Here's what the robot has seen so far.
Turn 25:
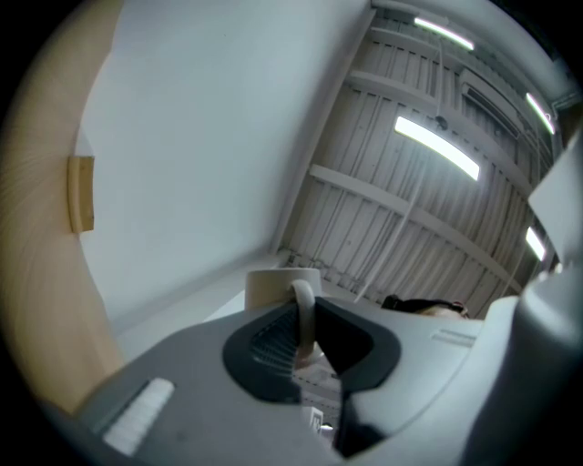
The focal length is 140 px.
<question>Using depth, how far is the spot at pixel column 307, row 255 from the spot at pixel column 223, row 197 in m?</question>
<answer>1.60 m</answer>
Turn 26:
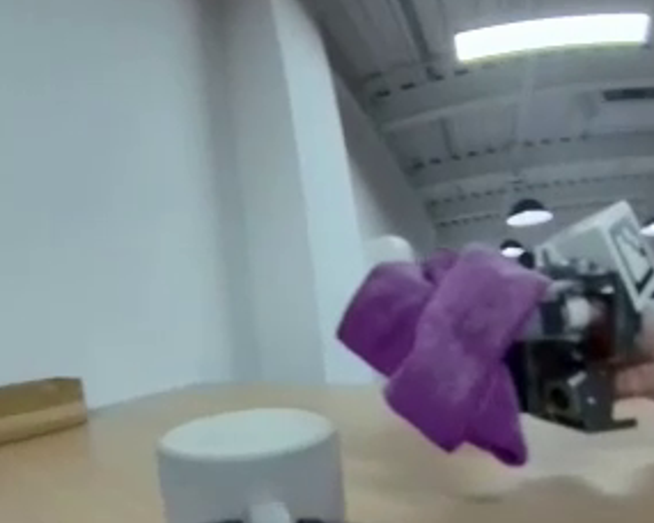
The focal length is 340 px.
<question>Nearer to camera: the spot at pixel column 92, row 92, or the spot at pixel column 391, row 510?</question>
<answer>The spot at pixel column 391, row 510</answer>
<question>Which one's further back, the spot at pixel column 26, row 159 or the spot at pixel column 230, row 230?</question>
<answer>The spot at pixel column 230, row 230</answer>
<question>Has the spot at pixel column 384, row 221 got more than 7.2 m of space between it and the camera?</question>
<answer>No</answer>
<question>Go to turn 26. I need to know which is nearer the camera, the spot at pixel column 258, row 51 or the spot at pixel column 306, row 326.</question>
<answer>The spot at pixel column 306, row 326</answer>
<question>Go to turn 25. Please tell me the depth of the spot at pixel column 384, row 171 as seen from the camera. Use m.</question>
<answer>1.62 m</answer>
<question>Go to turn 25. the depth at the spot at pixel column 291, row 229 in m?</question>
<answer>2.16 m</answer>
